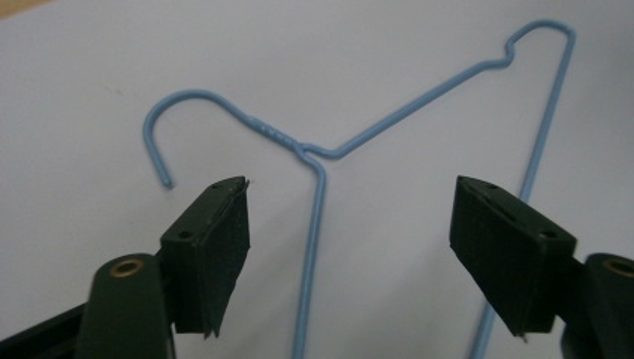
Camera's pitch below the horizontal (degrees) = 63
